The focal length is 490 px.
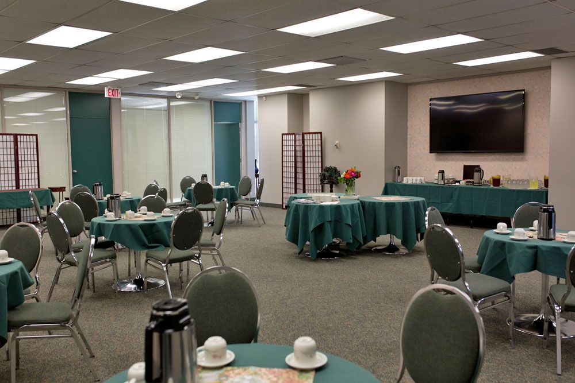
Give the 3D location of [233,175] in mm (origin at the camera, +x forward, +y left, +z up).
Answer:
(14242, 1583, 452)

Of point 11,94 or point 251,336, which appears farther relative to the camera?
point 11,94

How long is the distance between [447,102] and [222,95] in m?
5.74

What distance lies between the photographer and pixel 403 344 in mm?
2121

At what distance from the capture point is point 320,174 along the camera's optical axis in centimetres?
1065

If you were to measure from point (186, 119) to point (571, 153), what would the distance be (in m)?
9.10

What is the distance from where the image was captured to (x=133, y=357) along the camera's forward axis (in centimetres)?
361

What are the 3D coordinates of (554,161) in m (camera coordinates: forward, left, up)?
(7.71, -4.22, 0.48)

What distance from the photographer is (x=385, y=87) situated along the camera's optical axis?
9.98 meters

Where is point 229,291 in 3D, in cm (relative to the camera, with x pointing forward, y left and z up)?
(243, 29, -50)

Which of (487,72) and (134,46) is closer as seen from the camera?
(134,46)

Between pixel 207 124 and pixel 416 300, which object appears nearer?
pixel 416 300

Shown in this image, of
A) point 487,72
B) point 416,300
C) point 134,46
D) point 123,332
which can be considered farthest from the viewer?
point 487,72

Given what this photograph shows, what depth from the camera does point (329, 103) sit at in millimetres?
11023

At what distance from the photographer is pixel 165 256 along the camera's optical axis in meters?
4.89

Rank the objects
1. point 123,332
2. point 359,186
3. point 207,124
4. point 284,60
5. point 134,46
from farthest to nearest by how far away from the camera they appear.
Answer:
point 207,124
point 359,186
point 284,60
point 134,46
point 123,332

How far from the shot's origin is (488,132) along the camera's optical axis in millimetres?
9227

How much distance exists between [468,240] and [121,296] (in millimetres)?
5366

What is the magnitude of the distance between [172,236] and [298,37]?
287 cm

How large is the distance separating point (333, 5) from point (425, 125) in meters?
6.25

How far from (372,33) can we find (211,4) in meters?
2.08

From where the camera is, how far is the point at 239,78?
9.50 metres

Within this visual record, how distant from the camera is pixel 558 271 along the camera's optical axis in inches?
143
